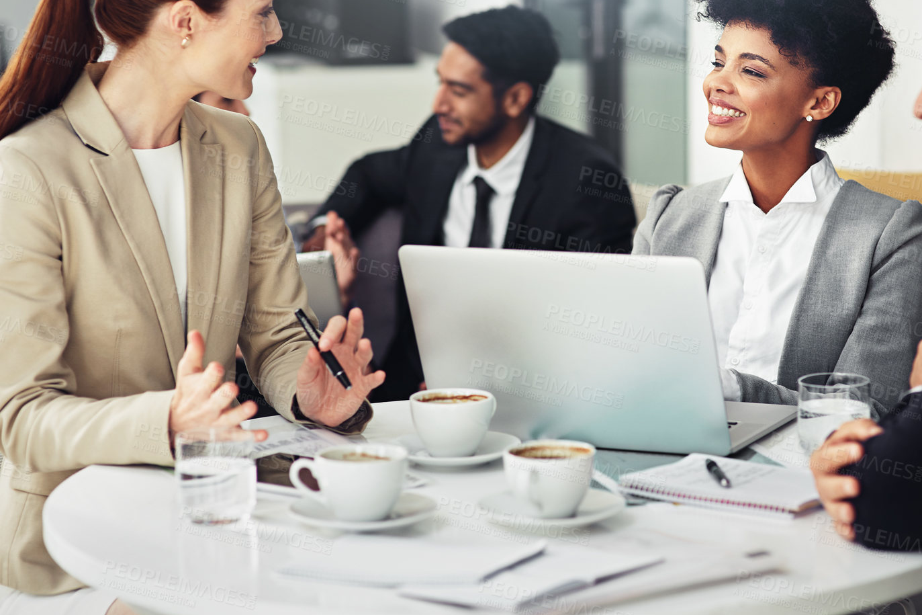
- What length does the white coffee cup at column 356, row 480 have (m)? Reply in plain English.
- I'd say 0.10 m.
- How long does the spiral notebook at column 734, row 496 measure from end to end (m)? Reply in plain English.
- I'd say 0.20 m.
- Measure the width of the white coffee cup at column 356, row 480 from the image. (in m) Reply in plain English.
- Maybe 0.07 m.
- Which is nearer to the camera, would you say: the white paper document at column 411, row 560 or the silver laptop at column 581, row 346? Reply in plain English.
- The white paper document sits closer.
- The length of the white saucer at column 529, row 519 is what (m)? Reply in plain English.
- Probably 0.14 m.
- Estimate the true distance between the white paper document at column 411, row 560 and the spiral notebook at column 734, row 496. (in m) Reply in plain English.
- 0.33 m or so.
